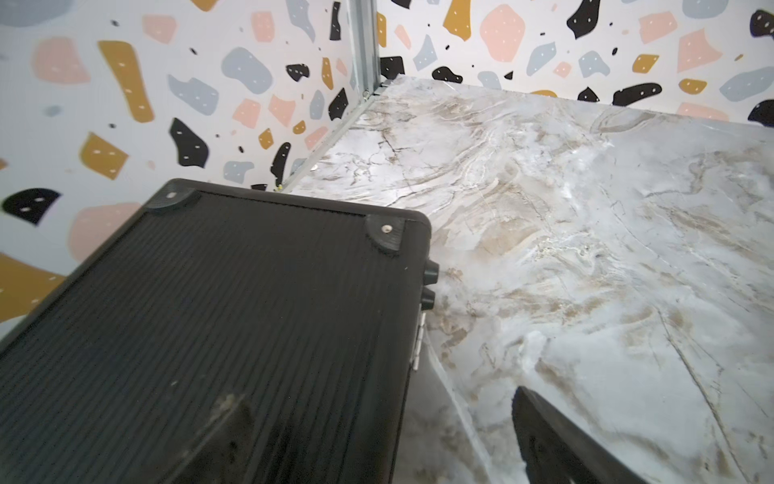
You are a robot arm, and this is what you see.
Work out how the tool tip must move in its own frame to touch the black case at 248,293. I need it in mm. left: 70 mm, up: 6 mm and forward: 55 mm
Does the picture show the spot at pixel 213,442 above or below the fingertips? below
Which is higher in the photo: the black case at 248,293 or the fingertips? the black case at 248,293
